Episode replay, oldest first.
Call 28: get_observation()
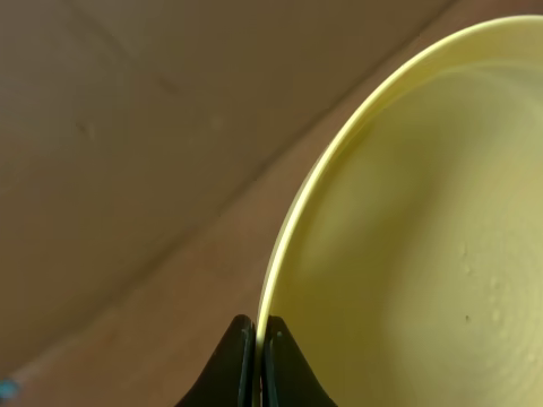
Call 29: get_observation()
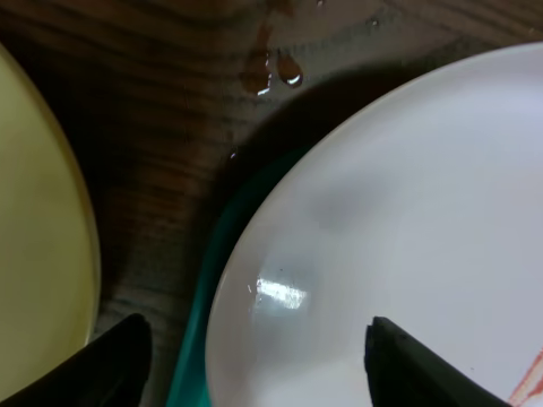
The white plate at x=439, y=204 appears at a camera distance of 13.7 centimetres.
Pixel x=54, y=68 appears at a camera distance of 11.7 centimetres.
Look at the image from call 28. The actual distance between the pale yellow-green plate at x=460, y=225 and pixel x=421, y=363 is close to 4.4 centimetres.
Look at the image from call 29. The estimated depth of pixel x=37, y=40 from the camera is 11.4 centimetres.
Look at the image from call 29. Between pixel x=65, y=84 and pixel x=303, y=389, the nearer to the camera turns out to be pixel x=65, y=84.
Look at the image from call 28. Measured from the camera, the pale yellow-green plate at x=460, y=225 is 11.1 centimetres away.
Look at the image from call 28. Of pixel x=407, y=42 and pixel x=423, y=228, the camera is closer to pixel x=423, y=228.
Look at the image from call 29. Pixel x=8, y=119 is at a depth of 10.5 centimetres.
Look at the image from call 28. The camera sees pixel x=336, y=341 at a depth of 10.5 centimetres.
